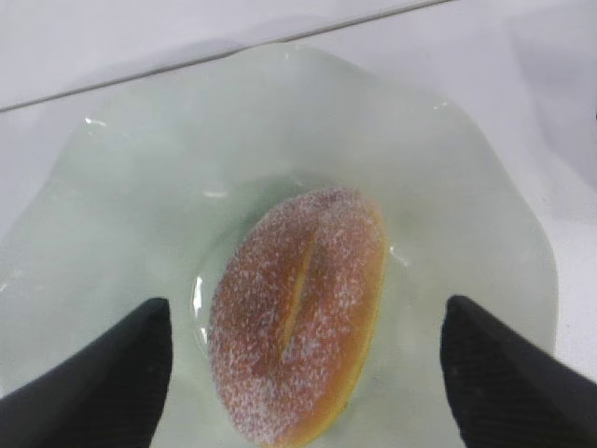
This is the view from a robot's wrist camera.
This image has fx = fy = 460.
The camera sees the bread at (298, 307) at a depth of 0.16 meters.
The point at (282, 144) is more remote from the camera than the point at (74, 382) by 0.13 meters.
The real-world distance between the point at (367, 47) and the point at (551, 339) is approximately 0.18 meters.
Judging by eye, the point at (537, 321) is 0.24 meters from the camera.
Judging by eye, the point at (367, 47) is 0.24 meters from the camera.
The point at (551, 339) appears at a camera distance of 0.24 meters.
Ranking the point at (591, 398) and the point at (69, 224) by depth, the farther comes out as the point at (69, 224).
